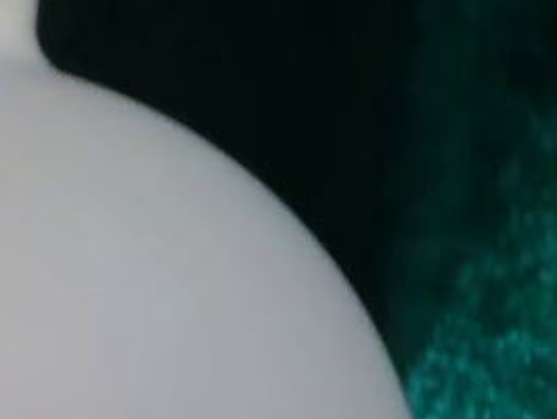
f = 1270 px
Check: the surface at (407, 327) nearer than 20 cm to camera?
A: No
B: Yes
B

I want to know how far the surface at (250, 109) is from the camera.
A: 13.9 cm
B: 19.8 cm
A

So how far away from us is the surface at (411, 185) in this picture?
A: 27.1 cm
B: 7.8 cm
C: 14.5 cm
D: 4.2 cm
C

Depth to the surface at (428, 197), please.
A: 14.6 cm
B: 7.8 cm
A

